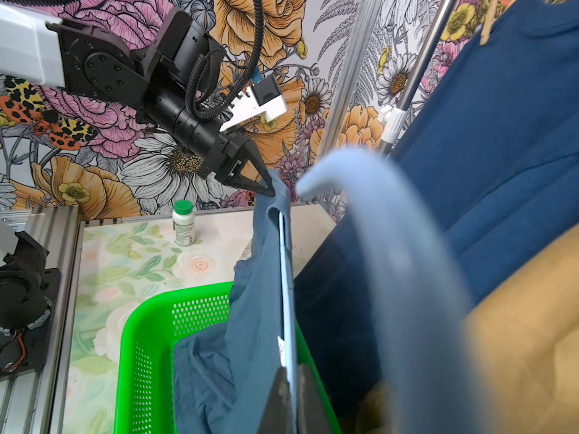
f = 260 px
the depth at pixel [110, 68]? about 279 millimeters
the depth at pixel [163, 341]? about 434 millimeters
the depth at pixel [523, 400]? about 115 millimeters
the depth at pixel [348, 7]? about 665 millimeters
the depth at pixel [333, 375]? about 436 millimeters
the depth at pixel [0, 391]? about 361 millimeters
